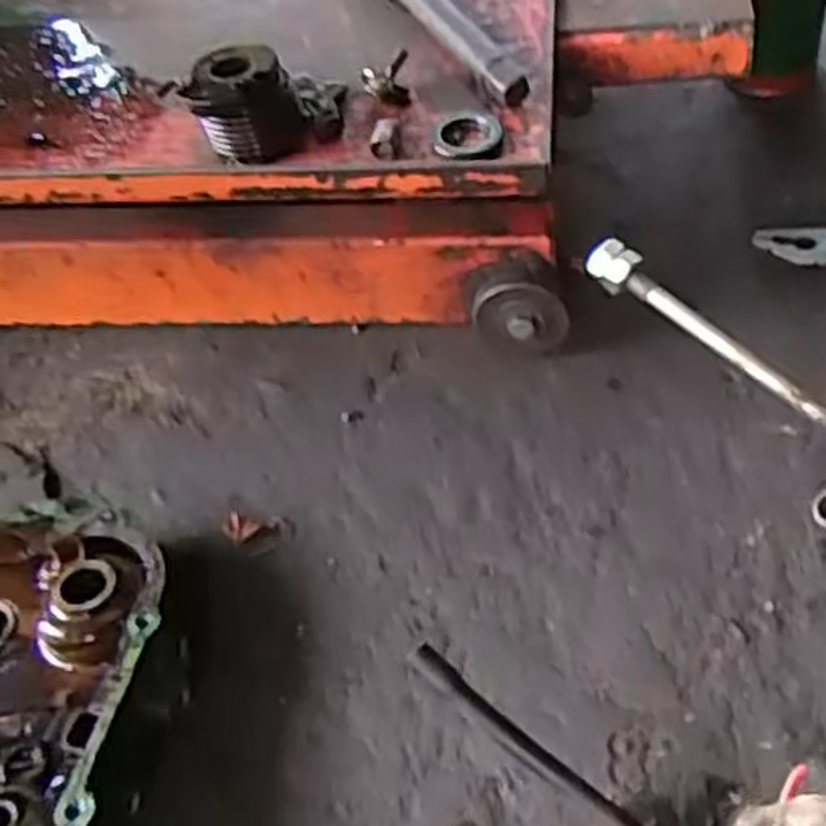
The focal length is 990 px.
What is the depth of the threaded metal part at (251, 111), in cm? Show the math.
Endpoints: (216, 49), (277, 159)
True span ≈ 4.8 cm
Span in pixels = sqrt((277 - 216)^2 + (159 - 49)^2) = 126 px
Depth = focal length * true span / span in pixels = 990 * 4.8 / 126 = 37.7 cm
